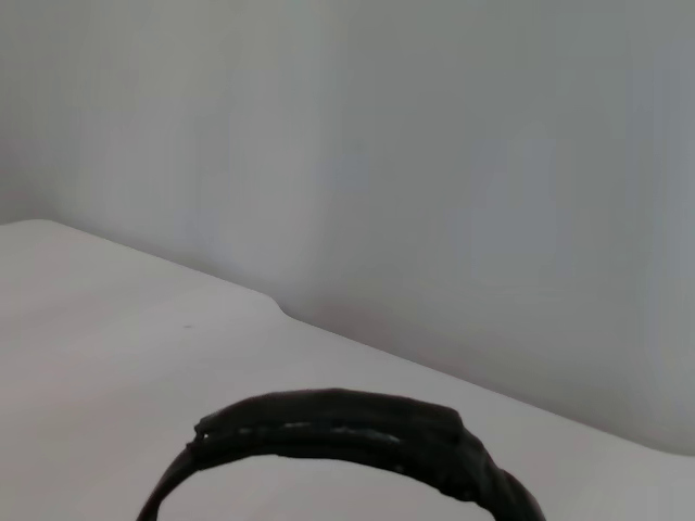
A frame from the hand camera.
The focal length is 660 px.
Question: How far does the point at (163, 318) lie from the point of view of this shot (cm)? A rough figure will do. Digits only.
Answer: 59

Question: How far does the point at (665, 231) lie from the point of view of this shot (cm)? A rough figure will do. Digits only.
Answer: 43

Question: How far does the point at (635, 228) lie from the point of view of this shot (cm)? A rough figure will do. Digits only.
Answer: 44

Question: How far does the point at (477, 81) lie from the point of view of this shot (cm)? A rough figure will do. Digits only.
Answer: 48

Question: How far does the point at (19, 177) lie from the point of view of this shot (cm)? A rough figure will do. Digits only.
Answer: 90

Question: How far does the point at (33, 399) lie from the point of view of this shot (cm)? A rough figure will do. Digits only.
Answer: 45

